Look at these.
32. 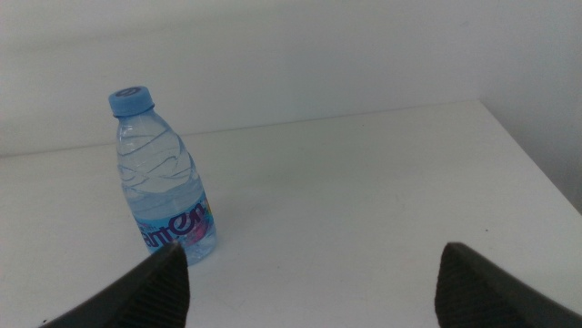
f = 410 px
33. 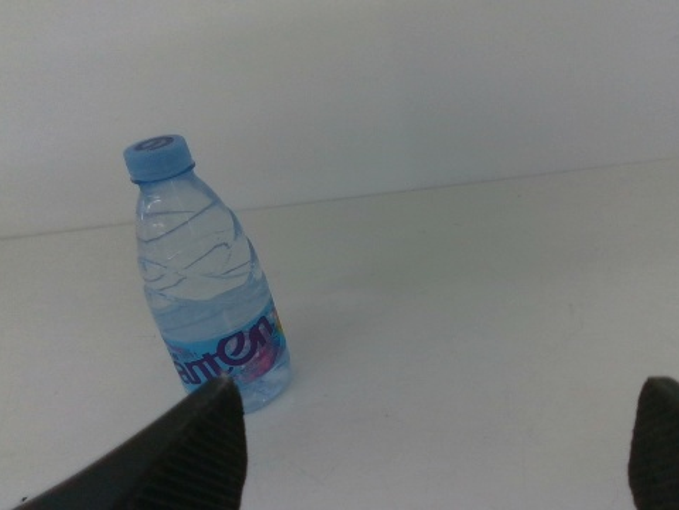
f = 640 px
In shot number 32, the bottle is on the left.
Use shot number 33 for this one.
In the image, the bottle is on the left.
